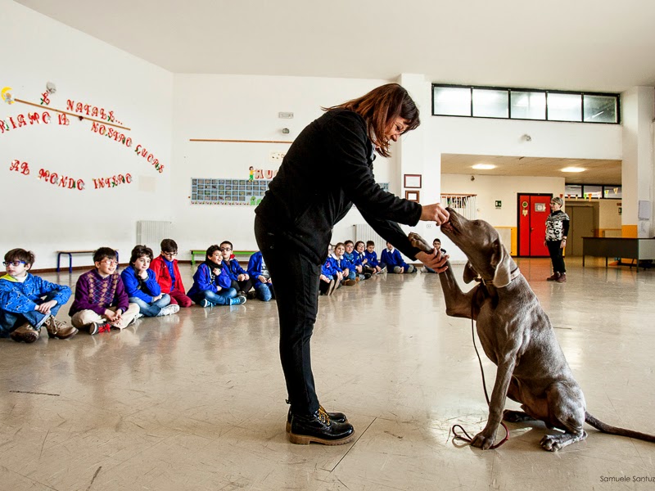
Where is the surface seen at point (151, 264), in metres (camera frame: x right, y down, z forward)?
(-1.92, 0.21, 4.79)

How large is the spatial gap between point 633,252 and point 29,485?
11.8 m

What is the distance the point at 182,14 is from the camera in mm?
7818

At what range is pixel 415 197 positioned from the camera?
10.5m

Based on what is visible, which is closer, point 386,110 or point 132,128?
point 386,110

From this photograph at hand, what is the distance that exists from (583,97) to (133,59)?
11201 mm

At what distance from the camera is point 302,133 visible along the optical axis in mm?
1604

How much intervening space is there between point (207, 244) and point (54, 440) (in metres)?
9.23

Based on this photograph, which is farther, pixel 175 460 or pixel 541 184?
pixel 541 184

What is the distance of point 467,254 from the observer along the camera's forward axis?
1.61m

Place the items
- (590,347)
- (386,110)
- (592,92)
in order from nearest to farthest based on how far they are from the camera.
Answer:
(386,110) < (590,347) < (592,92)

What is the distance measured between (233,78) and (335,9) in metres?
3.93

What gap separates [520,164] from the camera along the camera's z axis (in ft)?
40.5

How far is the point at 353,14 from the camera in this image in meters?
7.64

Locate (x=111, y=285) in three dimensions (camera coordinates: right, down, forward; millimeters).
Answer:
(-1889, 349, 3856)

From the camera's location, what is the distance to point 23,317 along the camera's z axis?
3280mm

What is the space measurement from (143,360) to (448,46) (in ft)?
28.2

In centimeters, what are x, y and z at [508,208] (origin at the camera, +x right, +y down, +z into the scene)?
(628, -129, 1479)

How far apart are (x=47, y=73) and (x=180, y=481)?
883 centimetres

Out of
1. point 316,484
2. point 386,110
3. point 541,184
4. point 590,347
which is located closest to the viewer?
point 316,484

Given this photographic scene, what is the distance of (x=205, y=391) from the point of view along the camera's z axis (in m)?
2.18

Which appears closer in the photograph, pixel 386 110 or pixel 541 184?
pixel 386 110

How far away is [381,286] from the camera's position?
672 cm
